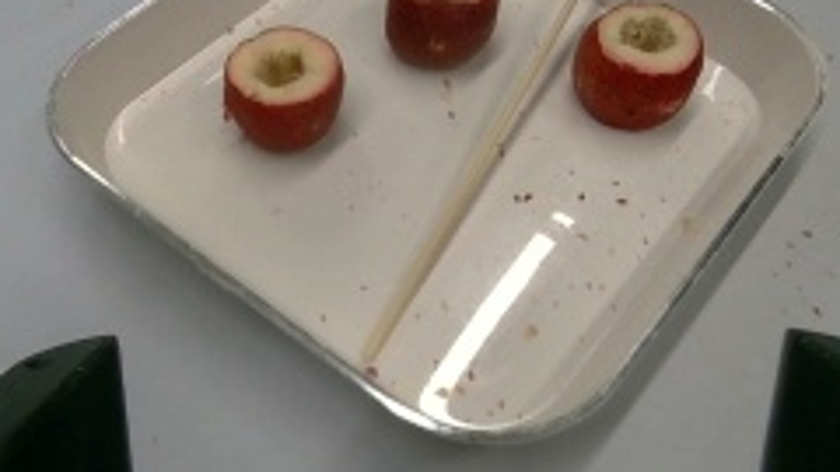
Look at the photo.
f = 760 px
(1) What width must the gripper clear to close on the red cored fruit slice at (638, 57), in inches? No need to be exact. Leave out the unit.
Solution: 1
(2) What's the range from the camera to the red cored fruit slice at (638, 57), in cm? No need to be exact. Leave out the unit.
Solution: 18
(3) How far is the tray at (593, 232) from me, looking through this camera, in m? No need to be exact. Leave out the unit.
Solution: 0.18
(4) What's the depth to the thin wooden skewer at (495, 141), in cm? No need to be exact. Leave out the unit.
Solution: 19
